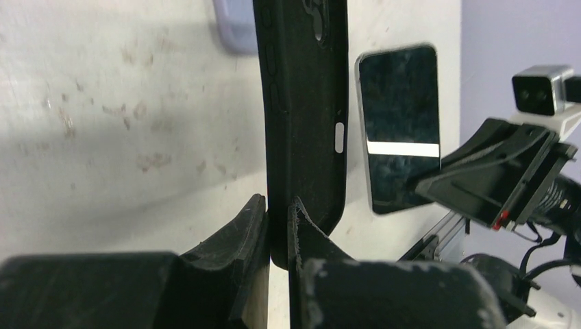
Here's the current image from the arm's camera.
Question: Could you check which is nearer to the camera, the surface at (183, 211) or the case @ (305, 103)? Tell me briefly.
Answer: Going with the case @ (305, 103).

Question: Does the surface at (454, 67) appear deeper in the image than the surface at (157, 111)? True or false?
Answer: true

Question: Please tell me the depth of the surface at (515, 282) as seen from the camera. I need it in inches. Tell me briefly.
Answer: Depth: 15.8 inches.

